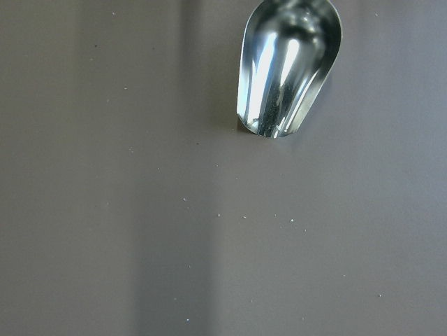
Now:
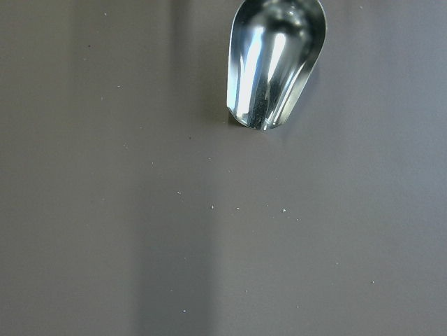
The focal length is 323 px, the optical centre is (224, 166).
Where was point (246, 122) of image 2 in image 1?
[255, 129]
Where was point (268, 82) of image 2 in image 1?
[279, 88]
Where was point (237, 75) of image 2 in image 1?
[249, 80]
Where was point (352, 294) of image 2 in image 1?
[358, 307]
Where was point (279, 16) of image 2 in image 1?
[293, 22]
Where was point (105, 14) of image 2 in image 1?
[114, 13]
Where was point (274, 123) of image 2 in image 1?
[284, 131]
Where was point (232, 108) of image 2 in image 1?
[242, 115]
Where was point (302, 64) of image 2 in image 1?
[316, 72]
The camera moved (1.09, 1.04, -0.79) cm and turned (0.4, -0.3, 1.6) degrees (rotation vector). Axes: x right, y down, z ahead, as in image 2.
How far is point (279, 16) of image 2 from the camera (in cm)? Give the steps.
Match in image 1: (293, 22)
Lens distortion: small
Corrected for the turn = (293, 22) rotated by (-0.4, 0.3, -1.6) degrees = (291, 23)
Disparity in x = 291 - 279 = 12 px
Pixels from centre = 291 - 224 = 67 px
Depth = (focal length * move right - pixels from centre * move ahead) / disparity = (323 * 1.09 - 67 * (-0.79)) / 12 = (352.07 - (-52.93)) / 12 = 405 / 12 = 33.8 cm
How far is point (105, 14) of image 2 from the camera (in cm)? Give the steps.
Match in image 1: (114, 13)
Lens distortion: small
Corrected for the turn = (114, 13) rotated by (-0.4, 0.3, -1.6) degrees = (112, 19)
Disparity in x = 112 - 105 = 7 px, too small to triangulate
Estimated depth ~ 39.0 cm
